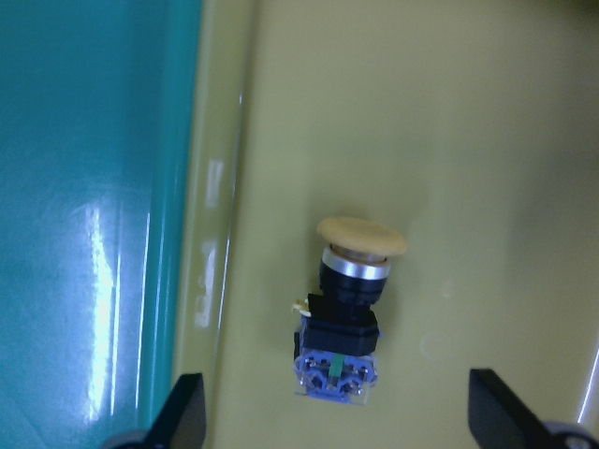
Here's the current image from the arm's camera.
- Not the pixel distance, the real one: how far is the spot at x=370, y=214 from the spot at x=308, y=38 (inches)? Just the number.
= 3.2
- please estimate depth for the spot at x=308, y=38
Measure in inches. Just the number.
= 7.4
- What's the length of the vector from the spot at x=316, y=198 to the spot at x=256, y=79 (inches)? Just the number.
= 2.3
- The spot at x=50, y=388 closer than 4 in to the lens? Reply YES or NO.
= NO
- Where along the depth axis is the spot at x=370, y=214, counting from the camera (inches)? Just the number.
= 8.0
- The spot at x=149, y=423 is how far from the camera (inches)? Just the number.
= 7.4
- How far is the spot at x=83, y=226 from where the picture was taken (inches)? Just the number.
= 7.8
